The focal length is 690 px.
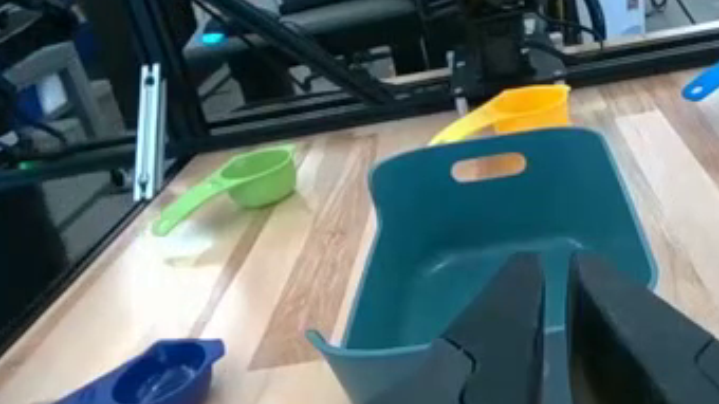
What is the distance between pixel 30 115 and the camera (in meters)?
0.893

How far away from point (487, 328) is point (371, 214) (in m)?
0.490

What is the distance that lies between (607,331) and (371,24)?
3.403 feet

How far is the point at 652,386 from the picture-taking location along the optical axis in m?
0.065

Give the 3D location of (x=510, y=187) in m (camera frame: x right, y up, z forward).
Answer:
(0.098, 0.009, 0.434)

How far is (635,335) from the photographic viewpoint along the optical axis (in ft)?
0.241

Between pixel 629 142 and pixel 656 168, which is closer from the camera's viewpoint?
pixel 656 168

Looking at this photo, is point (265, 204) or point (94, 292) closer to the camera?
point (94, 292)

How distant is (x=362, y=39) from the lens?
3.557 ft

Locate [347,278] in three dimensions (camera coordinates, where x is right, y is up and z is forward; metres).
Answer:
(-0.005, -0.052, 0.486)

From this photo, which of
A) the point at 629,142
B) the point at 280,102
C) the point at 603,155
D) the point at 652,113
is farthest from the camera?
the point at 280,102

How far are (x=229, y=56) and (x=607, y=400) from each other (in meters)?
0.998

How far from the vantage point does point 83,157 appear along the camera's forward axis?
2.782ft

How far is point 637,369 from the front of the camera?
0.069 m

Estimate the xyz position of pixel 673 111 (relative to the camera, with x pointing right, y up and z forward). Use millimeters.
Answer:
(295, 85, 602)

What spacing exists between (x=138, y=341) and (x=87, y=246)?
0.218 metres

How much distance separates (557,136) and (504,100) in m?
0.210

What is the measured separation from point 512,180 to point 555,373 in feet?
0.633

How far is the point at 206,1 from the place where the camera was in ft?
2.464

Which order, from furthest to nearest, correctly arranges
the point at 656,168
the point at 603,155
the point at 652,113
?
the point at 652,113
the point at 656,168
the point at 603,155

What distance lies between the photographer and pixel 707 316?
344 millimetres

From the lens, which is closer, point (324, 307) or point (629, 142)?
point (324, 307)

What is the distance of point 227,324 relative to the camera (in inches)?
18.70
